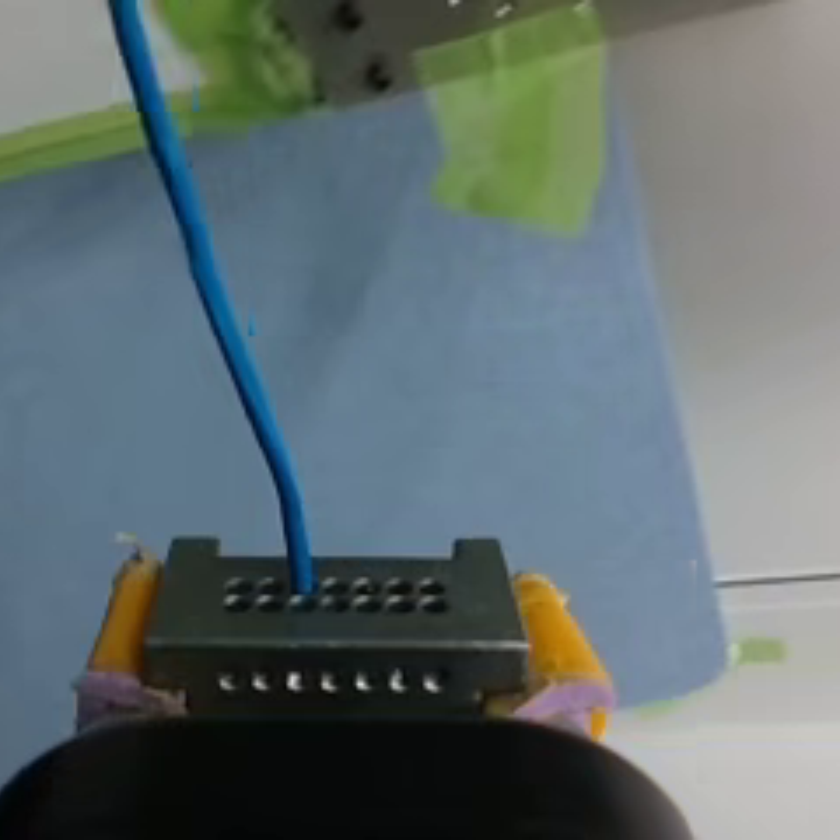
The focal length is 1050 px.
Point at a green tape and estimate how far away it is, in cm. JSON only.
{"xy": [512, 78], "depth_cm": 42.6}
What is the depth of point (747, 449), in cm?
72.0
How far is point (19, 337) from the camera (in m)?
0.64
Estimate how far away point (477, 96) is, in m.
0.43
